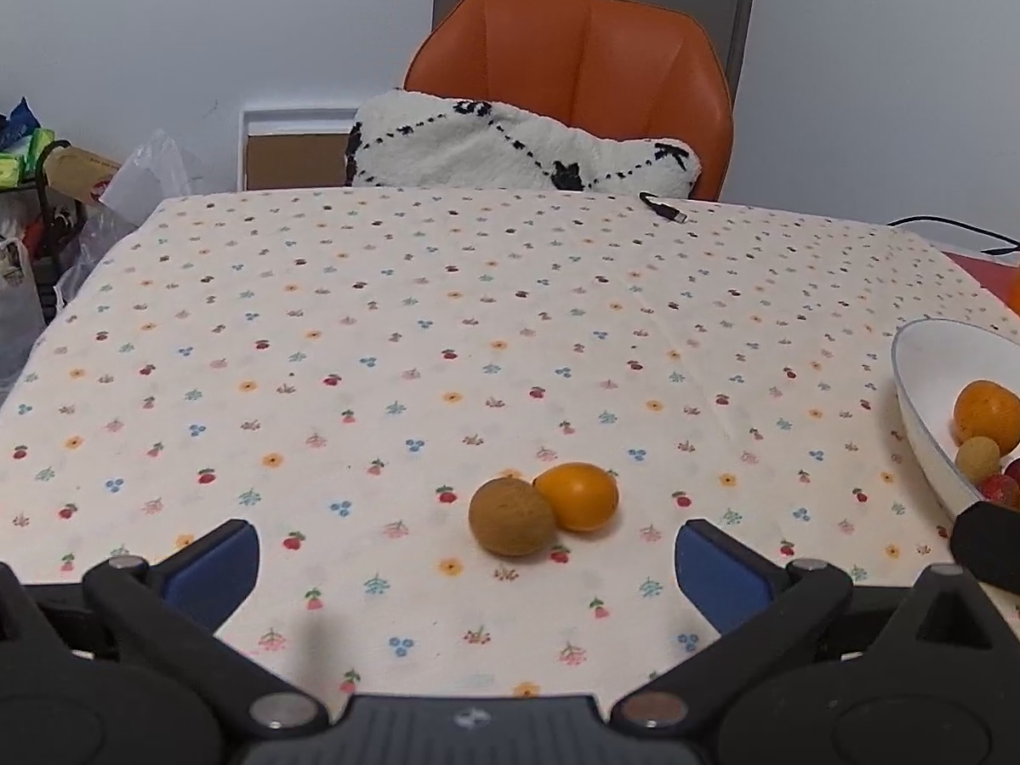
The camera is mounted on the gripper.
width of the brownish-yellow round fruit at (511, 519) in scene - 26 mm
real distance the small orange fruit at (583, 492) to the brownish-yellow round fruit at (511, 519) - 28 mm
